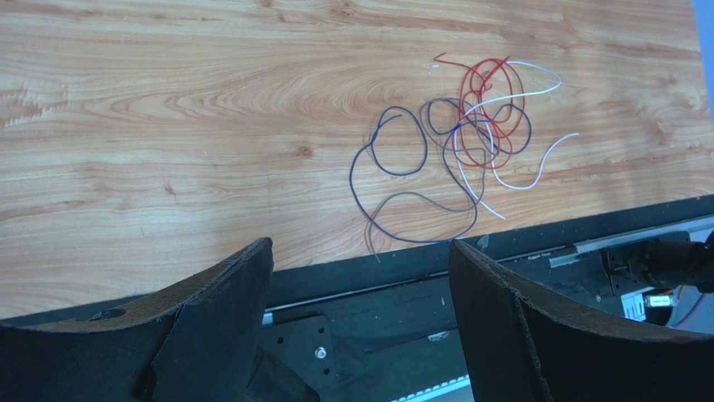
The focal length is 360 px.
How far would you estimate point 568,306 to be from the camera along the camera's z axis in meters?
0.083

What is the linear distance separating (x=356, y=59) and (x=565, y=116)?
32.0 centimetres

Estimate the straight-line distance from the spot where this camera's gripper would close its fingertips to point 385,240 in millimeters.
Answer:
250

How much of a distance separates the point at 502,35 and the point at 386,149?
243 millimetres

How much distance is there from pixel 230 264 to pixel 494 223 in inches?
15.74

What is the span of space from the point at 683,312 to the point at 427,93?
556 millimetres

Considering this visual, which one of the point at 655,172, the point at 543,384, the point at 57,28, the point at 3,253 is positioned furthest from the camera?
the point at 655,172

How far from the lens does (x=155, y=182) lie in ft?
1.054

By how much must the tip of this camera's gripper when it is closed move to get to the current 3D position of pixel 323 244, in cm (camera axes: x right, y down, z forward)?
(-3.9, 2.2, 22.3)

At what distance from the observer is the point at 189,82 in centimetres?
33.8

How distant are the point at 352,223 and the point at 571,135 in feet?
1.168

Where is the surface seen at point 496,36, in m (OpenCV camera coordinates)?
(0.179, -0.224, 0.479)

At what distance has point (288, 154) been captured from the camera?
0.366 m

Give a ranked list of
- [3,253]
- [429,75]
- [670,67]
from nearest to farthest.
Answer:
1. [3,253]
2. [429,75]
3. [670,67]

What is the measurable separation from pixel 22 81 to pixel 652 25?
0.858 meters

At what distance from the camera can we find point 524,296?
8.7cm

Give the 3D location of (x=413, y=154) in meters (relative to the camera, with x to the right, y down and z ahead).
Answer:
(0.060, -0.058, 0.419)

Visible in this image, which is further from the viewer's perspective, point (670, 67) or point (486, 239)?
point (670, 67)

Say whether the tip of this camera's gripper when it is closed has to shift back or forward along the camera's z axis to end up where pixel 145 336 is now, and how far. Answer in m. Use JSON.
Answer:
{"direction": "back", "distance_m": 0.087}

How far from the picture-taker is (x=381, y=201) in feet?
1.313

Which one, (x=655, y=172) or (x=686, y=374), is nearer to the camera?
(x=686, y=374)

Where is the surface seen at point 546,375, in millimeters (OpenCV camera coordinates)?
(36, 34, 70)

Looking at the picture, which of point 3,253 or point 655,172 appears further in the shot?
point 655,172

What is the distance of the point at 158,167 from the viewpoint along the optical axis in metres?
0.323

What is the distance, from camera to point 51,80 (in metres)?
0.299

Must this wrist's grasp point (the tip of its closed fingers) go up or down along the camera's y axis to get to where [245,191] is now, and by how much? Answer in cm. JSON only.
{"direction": "up", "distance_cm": 3.1}

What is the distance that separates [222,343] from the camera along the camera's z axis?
0.097 m
